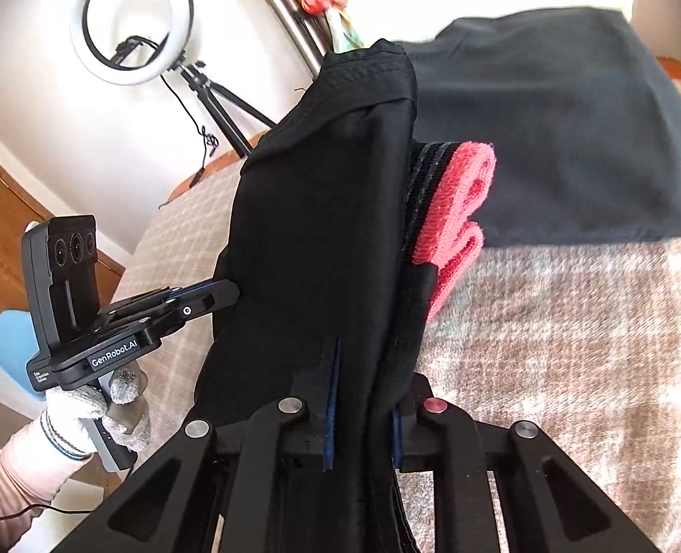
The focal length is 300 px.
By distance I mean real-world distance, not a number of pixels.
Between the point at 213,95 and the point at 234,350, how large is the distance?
40.4cm

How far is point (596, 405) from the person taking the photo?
88mm

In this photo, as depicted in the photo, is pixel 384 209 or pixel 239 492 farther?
pixel 384 209

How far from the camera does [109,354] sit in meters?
0.12

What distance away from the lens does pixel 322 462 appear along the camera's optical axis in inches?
2.54

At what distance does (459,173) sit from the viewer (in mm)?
80

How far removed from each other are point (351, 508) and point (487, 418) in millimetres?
79

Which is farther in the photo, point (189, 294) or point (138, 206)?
point (138, 206)

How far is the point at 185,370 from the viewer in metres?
0.26

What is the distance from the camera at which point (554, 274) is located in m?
0.13

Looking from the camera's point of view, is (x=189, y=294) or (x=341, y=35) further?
(x=341, y=35)

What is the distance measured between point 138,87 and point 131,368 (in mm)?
654

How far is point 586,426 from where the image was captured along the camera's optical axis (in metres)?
0.09

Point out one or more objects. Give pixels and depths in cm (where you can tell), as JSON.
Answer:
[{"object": "ring light", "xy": [132, 25]}, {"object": "folded dark grey garment", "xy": [561, 123], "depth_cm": 9.4}, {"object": "pants", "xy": [316, 236]}]

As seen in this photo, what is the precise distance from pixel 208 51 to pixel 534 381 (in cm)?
59.3

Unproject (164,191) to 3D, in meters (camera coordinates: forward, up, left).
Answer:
(0.830, 0.265, 0.562)

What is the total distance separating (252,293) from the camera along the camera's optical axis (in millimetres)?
181

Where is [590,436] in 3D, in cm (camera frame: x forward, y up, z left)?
(8.3, -6.9, -10.5)
